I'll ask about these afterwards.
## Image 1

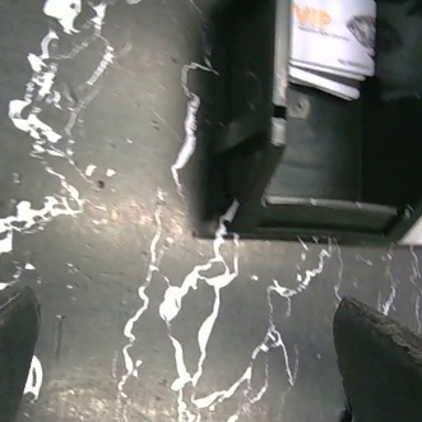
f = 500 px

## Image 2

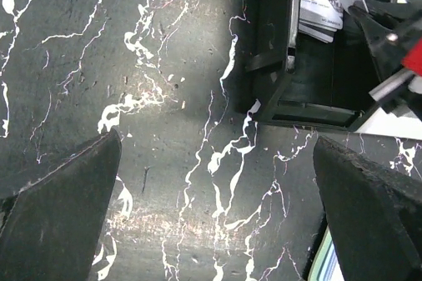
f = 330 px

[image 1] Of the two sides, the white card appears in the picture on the right.
